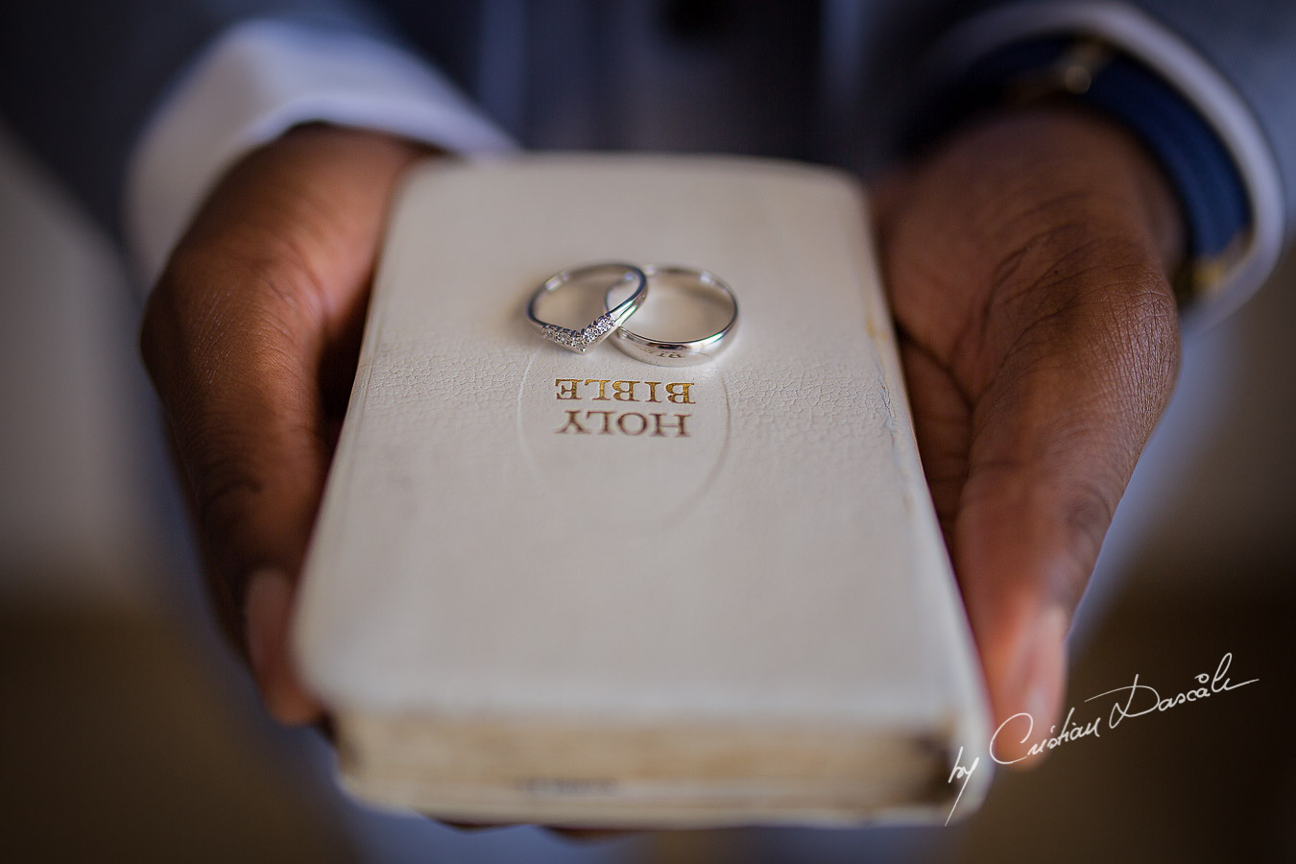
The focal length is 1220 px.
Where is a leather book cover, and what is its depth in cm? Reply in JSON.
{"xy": [636, 522], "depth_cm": 18.2}
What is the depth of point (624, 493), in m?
0.185
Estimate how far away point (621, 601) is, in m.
0.173
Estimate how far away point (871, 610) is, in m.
0.174
